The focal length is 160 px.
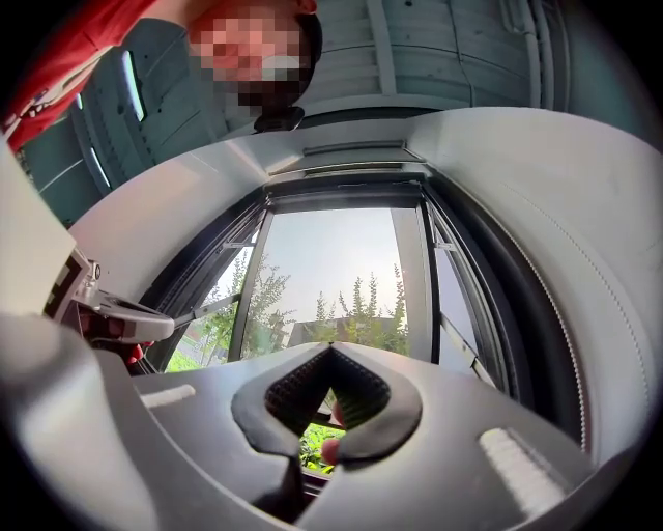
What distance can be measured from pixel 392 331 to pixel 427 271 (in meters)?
0.216

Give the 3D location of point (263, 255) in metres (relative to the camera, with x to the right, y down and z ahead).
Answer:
(-0.279, -0.047, 0.635)

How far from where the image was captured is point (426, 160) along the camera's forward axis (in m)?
0.531

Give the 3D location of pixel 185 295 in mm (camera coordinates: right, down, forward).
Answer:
(-396, 78, 342)

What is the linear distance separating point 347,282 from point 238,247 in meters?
0.430

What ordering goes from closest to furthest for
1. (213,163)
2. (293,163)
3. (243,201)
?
1. (213,163)
2. (243,201)
3. (293,163)

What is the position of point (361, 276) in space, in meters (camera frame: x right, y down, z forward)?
(0.105, 0.033, 0.523)

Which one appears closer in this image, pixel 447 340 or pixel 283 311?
pixel 447 340

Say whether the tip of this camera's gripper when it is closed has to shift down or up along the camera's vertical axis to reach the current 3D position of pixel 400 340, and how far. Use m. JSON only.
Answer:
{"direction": "down", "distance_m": 0.166}

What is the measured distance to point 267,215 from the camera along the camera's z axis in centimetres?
67.7

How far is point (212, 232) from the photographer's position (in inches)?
16.74

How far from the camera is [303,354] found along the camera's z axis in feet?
0.299

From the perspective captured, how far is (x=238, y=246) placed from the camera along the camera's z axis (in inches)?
21.66

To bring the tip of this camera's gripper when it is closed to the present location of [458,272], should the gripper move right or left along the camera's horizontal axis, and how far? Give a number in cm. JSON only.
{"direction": "right", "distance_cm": 33.1}

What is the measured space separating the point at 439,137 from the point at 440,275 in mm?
505

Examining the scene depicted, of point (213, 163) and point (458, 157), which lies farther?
point (213, 163)

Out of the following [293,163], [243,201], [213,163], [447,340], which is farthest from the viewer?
[293,163]

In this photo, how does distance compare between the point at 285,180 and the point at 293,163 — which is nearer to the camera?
the point at 285,180

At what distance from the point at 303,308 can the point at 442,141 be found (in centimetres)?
77.1

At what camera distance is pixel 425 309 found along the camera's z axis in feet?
1.416

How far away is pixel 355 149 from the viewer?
38.46 inches

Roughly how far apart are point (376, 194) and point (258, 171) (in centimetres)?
53.8

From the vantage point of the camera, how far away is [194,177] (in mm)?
346

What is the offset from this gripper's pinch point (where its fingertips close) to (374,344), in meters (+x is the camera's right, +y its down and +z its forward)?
(0.139, 0.178, 0.324)

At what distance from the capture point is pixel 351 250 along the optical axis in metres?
0.564

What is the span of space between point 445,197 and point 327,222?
16.91 inches

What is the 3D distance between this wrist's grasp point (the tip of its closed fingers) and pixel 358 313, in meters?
0.397
